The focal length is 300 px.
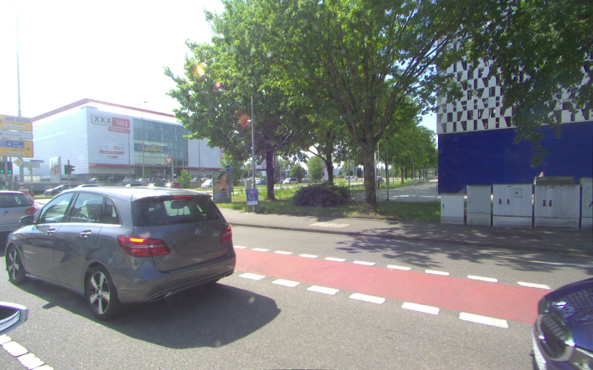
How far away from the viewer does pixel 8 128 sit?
69.9ft

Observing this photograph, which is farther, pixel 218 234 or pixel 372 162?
pixel 372 162

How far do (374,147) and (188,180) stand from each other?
204 ft

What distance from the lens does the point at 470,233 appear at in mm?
9759

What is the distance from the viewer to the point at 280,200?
78.9ft

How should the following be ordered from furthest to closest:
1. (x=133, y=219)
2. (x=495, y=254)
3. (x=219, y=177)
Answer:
(x=219, y=177), (x=495, y=254), (x=133, y=219)

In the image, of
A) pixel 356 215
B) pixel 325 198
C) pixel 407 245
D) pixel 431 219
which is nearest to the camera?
pixel 407 245

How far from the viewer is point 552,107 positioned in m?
13.2

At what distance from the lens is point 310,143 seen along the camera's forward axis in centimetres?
2768

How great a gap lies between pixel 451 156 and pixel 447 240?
59.1 ft

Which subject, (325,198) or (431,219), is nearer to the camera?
(431,219)

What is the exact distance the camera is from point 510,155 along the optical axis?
22.5m

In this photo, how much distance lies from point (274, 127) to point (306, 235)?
11335 millimetres

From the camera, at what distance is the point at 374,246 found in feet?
27.3

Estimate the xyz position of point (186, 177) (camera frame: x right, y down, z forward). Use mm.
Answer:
(-25245, -2909, 69091)

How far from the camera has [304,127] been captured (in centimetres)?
1936

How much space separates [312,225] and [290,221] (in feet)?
5.22

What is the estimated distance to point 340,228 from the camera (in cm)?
1144

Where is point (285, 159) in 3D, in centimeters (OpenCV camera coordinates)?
(-115, -297, 2986)

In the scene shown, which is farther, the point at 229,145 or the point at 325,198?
the point at 229,145

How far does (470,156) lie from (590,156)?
22.7ft

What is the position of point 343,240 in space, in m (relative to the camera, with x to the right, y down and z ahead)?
(1.45, 1.47, 9.33)

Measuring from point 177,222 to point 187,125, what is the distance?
1899 cm
